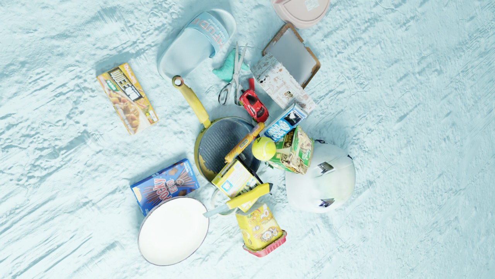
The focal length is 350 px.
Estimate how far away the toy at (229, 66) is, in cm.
95.1
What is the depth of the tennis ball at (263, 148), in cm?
95.4
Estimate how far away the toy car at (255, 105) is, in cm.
98.0
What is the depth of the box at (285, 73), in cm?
100.7
